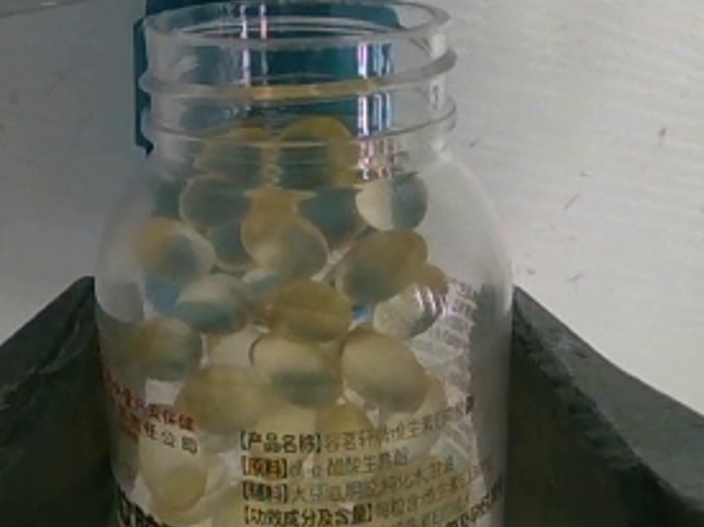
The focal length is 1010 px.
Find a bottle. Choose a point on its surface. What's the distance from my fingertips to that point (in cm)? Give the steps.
Where the fingertips would meet: at (314, 300), depth ~ 14.9 cm
Bottle: at (303, 277), depth ~ 10.3 cm
Ahead = object depth - fingertip depth = 10.3 - 14.9 = -4.6 cm
Right of the fingertips ~ -0.1 cm
Down from the fingertips ~ -0.8 cm
Straight-line distance = sqrt(ahead**2 + right**2 + down**2) = sqrt((-4.6)**2 + (-0.1)**2 + (-0.8)**2) = 4.7 cm
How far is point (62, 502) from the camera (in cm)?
10.4
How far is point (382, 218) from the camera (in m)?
0.106
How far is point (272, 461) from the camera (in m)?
0.104
